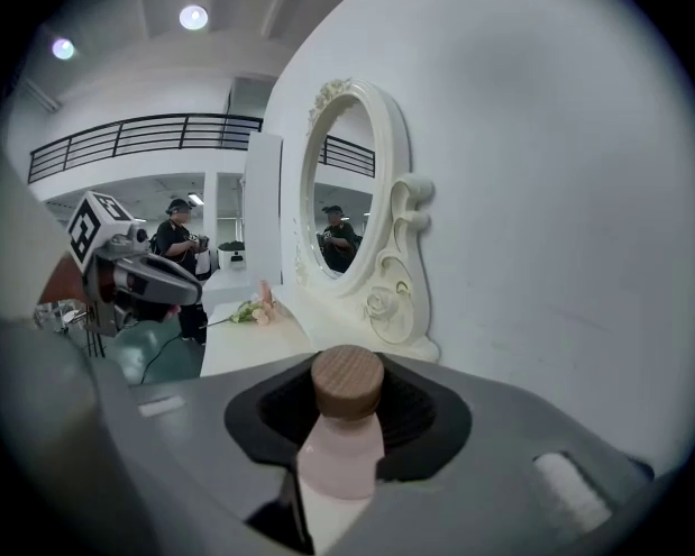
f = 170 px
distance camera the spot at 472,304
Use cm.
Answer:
Around 22.6 cm.
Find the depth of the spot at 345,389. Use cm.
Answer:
Around 6.9 cm.
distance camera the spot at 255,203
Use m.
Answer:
Around 1.049 m.
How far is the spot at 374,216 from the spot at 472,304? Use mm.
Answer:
Around 232 mm.
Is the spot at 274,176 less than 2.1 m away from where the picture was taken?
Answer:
Yes.
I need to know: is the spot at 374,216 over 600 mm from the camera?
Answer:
No.
